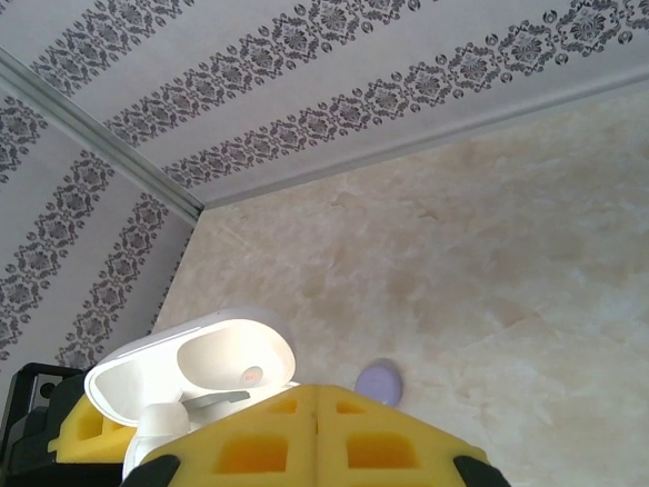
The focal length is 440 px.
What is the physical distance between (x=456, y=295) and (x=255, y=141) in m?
0.436

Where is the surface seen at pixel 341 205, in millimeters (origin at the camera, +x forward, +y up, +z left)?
(650, 57, -25)

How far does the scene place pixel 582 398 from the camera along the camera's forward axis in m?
0.351

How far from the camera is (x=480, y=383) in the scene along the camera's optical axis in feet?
1.321

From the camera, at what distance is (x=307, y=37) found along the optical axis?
544 mm

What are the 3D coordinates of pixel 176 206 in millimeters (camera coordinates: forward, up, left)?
(920, 79, 315)

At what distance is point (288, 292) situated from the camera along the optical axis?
61.7cm

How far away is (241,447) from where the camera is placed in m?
0.071

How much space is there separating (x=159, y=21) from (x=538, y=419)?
0.627 metres

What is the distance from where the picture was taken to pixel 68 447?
122 millimetres

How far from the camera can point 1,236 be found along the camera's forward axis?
0.666 meters

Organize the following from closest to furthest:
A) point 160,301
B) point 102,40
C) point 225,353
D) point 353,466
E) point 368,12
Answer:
point 353,466 < point 225,353 < point 368,12 < point 102,40 < point 160,301

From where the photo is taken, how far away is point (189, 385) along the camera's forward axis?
4.17 inches

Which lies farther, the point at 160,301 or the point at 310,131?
the point at 160,301

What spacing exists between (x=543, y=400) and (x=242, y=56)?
0.535 meters

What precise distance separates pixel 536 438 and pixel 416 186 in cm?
32.9

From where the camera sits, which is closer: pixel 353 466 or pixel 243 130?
pixel 353 466
